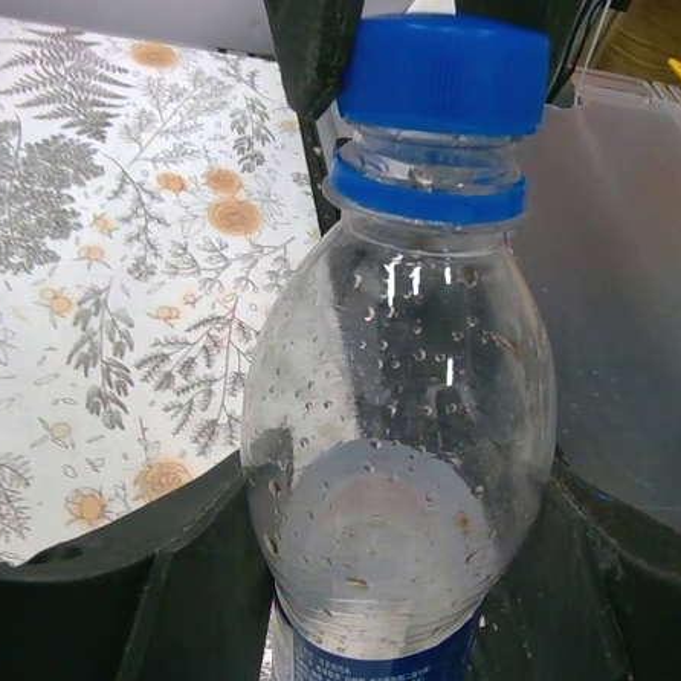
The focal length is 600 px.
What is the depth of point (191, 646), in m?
0.081
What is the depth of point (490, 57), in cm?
7.5
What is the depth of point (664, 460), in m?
0.441
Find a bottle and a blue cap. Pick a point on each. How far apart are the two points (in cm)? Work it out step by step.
Bottle: at (400, 405), depth ≈ 9.2 cm
Blue cap: at (451, 75), depth ≈ 7.5 cm
Offset in the image plane ≈ 4.3 cm
Depth offset = 9.2 − 7.5 = 1.7 cm
Distance = √(offset in the image plane² + depth offset²) = √(4.3² + 1.7²) = 4.6 cm
